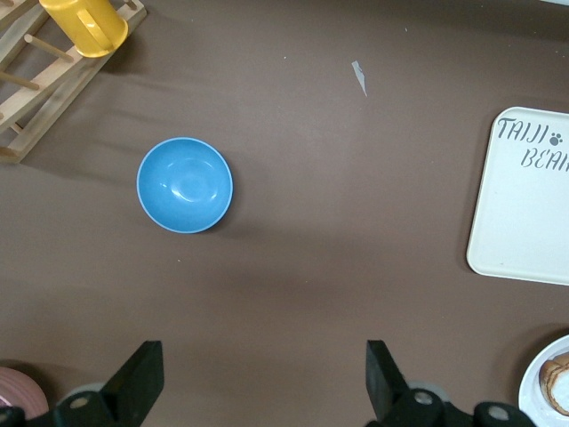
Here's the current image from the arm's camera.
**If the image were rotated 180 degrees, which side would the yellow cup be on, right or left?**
right

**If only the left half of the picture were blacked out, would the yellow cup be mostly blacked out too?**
yes

